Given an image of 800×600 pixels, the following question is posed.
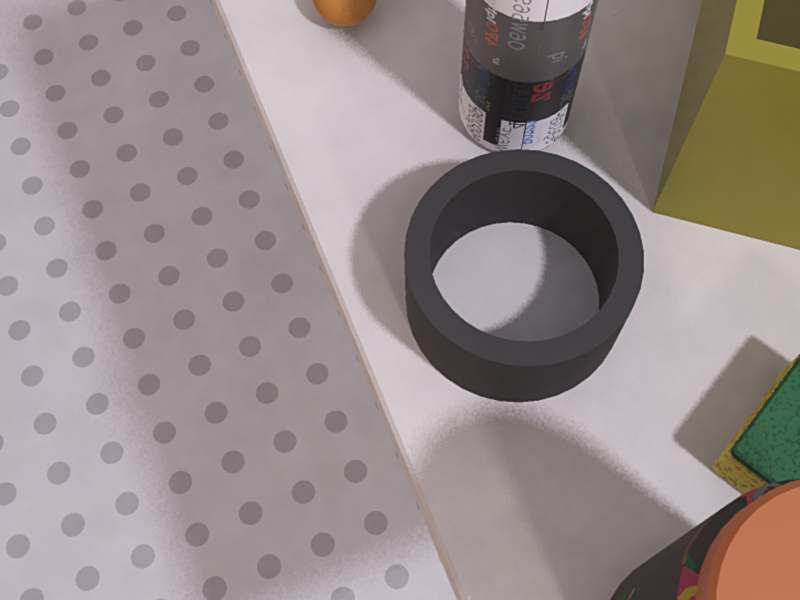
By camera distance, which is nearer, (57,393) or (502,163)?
(502,163)

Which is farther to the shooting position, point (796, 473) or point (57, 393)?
point (57, 393)

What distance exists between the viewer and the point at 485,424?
0.429m

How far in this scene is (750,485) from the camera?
403 mm

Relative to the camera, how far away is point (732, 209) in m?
0.444

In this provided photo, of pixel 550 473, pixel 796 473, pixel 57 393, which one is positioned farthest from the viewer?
pixel 57 393

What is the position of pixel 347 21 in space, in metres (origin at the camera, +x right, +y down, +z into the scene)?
(-0.026, -0.136, 0.493)

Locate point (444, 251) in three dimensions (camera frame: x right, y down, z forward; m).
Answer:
(0.020, -0.022, 0.458)

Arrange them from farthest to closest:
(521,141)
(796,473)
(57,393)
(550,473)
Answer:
(57,393) → (521,141) → (550,473) → (796,473)

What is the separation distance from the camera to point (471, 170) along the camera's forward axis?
0.421 metres

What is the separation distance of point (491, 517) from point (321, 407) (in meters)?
0.690

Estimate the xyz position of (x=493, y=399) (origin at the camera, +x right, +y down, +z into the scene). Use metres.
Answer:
(0.040, 0.043, 0.433)

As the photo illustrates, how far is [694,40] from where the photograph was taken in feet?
1.617

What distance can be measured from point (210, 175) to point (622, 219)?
0.862 m

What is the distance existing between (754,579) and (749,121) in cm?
19.5

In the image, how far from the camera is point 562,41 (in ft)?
1.307

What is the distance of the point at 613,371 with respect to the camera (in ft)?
1.434

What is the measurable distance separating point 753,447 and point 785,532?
0.135 meters

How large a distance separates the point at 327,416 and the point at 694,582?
0.833 meters

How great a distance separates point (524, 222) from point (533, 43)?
0.094m

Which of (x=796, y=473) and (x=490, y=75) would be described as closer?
(x=796, y=473)

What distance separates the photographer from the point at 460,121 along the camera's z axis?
487mm

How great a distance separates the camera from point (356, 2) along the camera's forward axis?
48.5 cm
